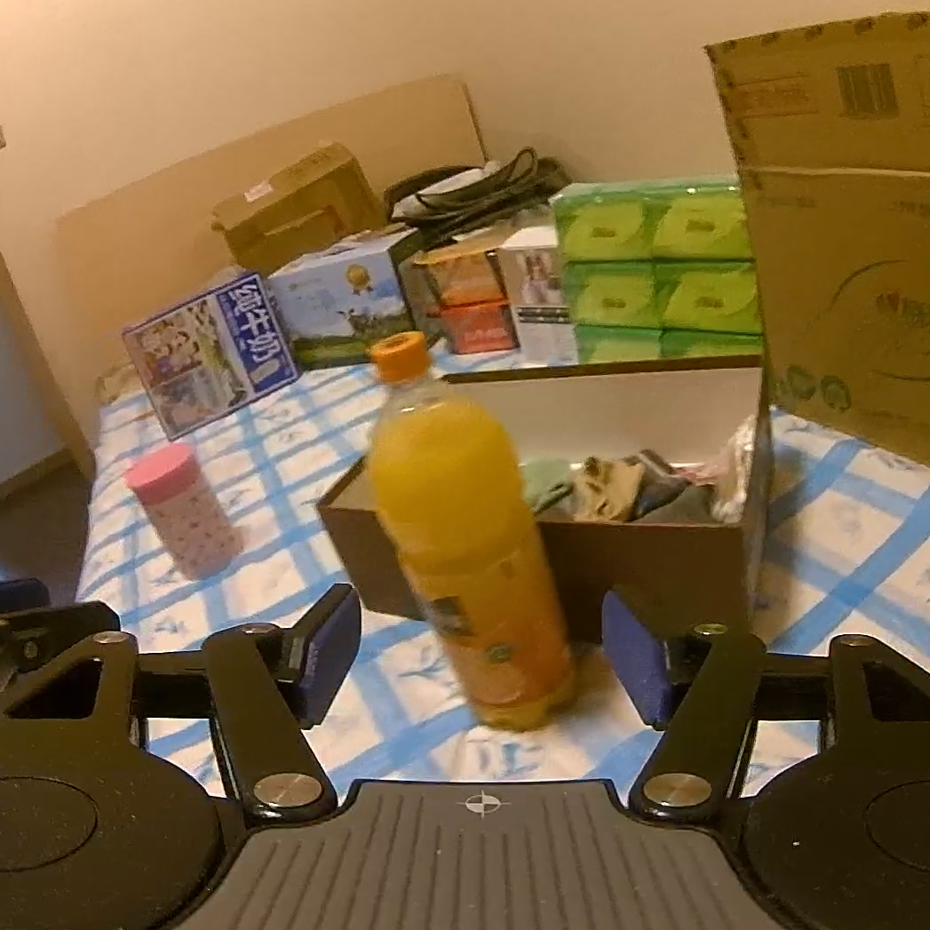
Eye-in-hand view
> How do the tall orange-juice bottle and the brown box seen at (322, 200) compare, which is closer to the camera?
tall orange-juice bottle
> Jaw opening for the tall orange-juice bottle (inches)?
3.2
